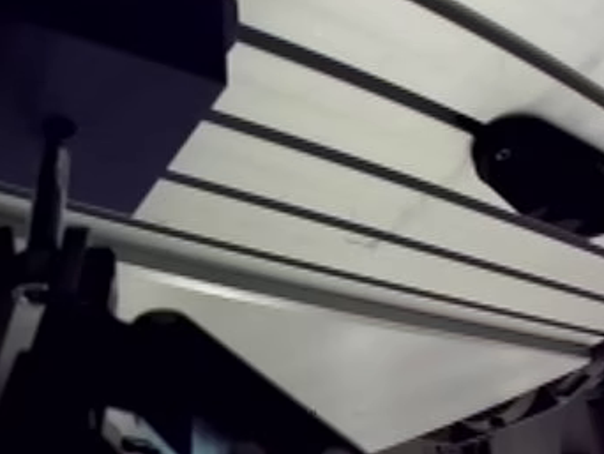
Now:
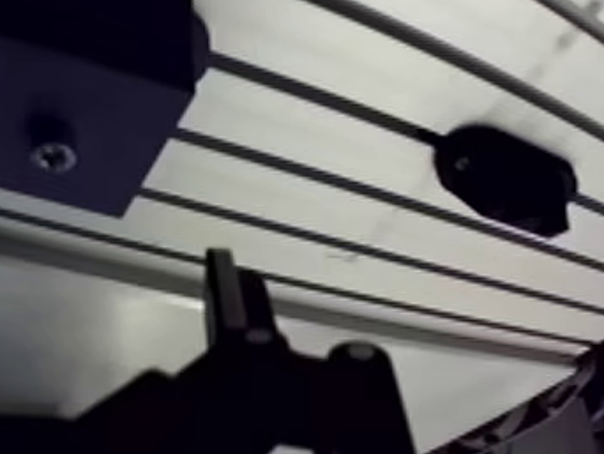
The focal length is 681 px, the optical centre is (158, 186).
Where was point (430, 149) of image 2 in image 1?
[468, 137]
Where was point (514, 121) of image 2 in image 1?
[561, 111]
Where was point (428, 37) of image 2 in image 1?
[479, 18]
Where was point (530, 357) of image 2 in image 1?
[543, 347]
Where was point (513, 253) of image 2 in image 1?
[541, 245]
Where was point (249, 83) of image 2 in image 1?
[278, 59]
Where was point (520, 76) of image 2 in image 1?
[573, 66]
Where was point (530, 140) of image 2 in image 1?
[575, 133]
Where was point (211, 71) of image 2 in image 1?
[238, 46]
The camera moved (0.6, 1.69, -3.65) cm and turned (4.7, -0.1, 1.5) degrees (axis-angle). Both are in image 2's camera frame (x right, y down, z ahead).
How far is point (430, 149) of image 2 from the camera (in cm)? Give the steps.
Same point in image 1: (468, 137)
Lens distortion: too large to triangulate
Estimated depth: about 33.8 cm
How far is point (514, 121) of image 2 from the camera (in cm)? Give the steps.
Same point in image 1: (561, 111)
Lens distortion: too large to triangulate
Estimated depth: about 31.8 cm
